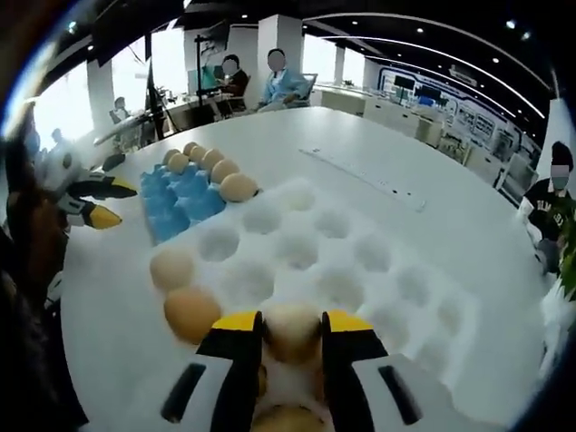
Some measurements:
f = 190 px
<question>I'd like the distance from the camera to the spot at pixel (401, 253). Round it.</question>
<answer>17 cm</answer>
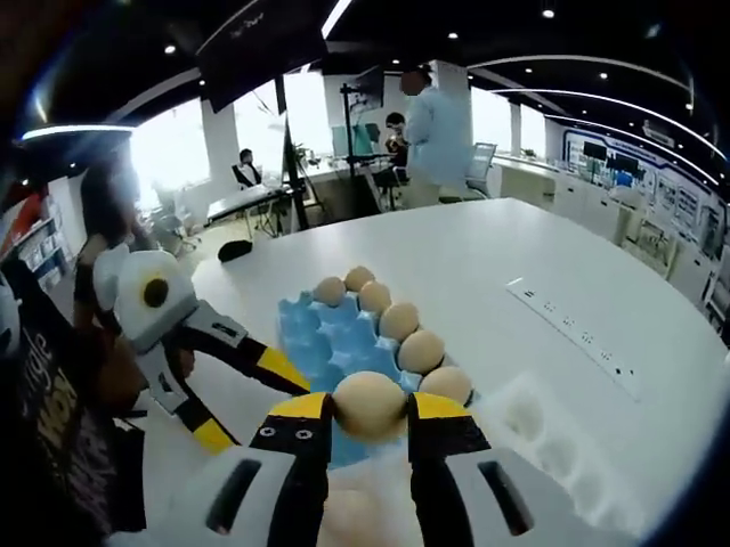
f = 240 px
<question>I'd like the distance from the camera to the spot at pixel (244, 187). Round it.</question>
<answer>202 cm</answer>
